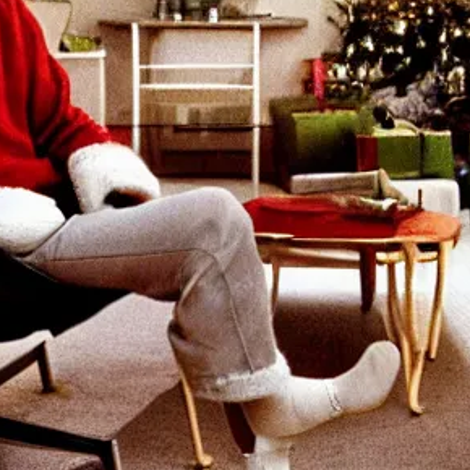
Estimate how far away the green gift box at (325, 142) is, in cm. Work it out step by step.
Edge pixels: (285, 147), (355, 147)
Real size ≈ 32.3 cm
Size in pixels = 355 - 285 = 70 px
Focal length ≈ 1330 px
Distance from the camera = focal length * real size / size in pixels = 1330 * 32.3 / 70 = 613.7 cm
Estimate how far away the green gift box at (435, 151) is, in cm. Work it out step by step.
Edge pixels: (437, 130), (437, 178)
Real size ≈ 20.0 cm
Size in pixels = 178 - 130 = 48 px
Distance from the camera = focal length * real size / size in pixels = 1330 * 20.0 / 48 = 554.2 cm
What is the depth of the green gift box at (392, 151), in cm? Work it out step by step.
Edge pixels: (356, 153), (421, 153)
Real size ≈ 27.3 cm
Size in pixels = 421 - 356 = 65 px
Distance from the camera = focal length * real size / size in pixels = 1330 * 27.3 / 65 = 558.6 cm
